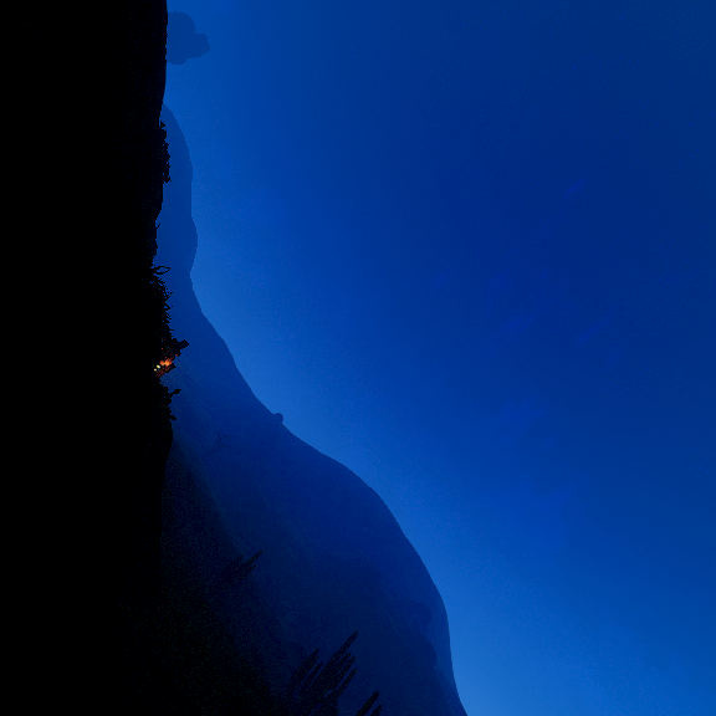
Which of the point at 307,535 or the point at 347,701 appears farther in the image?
the point at 307,535

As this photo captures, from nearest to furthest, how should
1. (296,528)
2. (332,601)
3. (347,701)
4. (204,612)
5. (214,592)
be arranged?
(204,612)
(214,592)
(347,701)
(332,601)
(296,528)

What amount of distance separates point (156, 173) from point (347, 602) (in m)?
64.1

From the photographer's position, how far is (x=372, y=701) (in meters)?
16.8

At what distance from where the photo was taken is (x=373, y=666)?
5167 cm

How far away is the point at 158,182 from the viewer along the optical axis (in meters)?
13.6

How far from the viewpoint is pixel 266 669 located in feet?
78.3

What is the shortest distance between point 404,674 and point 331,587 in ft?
50.8

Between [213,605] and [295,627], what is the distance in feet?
107

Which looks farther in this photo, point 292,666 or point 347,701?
point 347,701

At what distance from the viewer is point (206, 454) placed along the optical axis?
225ft

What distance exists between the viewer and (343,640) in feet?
172

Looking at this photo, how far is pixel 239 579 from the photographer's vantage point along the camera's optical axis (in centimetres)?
2911

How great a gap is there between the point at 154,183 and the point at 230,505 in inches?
2335

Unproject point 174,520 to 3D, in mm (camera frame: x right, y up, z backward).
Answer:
(-10480, -9344, -22883)

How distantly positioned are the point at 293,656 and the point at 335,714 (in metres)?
19.1

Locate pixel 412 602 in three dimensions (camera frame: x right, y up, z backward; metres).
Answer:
(10.64, -48.05, -76.42)

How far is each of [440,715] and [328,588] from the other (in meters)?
22.5

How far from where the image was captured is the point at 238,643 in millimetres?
23178

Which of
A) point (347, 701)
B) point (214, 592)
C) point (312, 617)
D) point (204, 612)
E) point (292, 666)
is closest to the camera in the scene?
point (204, 612)

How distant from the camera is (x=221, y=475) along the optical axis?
2744 inches

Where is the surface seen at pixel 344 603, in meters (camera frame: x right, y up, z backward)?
(-1.95, -37.45, -59.56)

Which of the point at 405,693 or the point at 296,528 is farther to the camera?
the point at 296,528
